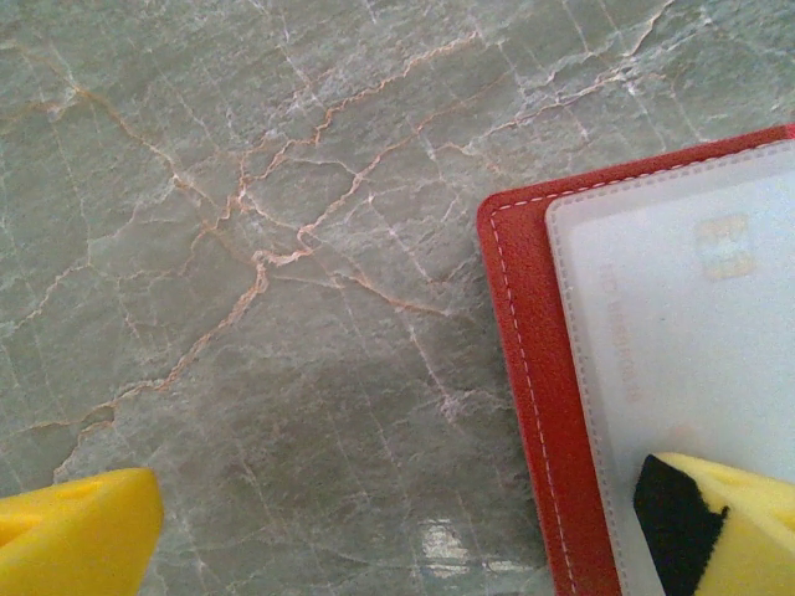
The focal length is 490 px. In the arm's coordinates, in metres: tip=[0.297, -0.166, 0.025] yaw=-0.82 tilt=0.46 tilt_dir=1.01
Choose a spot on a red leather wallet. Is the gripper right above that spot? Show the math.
Red leather wallet: pixel (517, 253)
Spot straight below the gripper: (407, 453)
Gap right in the image ≈ 0.024 m
Gap up in the image ≈ 0.043 m
Image right, in the arm's axes = (cos(yaw), sin(yaw)) = (cos(-0.82), sin(-0.82)) = (0.682, -0.731)
Image up, in the arm's axes = (-sin(yaw), cos(yaw)) = (0.731, 0.682)
Move = gap right · image right + gap up · image up = 0.024 · (0.682, -0.731) + 0.043 · (0.731, 0.682) = (0.048, 0.012) m
Goal = tip + move = (0.297, -0.166) + (0.048, 0.012) = (0.345, -0.154) m
Distance to move = √(0.048² + 0.012²) = 0.049 m
Lined up (within 0.02 m)? 0.049 ≥ 0.02, so no
